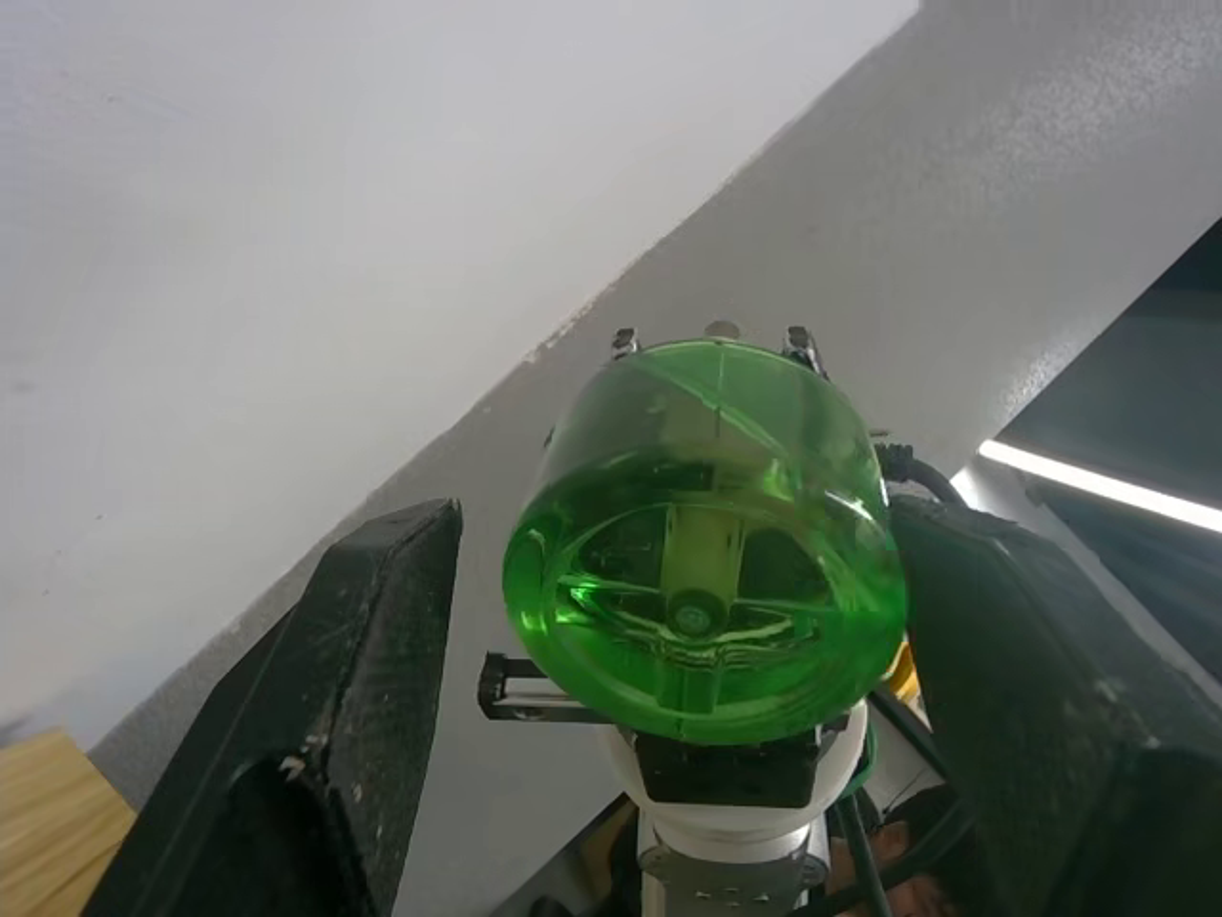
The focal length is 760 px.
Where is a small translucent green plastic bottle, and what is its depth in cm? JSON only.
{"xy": [707, 581], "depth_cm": 8.8}
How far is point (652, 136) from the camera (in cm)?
46.5
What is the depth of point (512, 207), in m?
0.40
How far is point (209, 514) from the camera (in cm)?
42.6
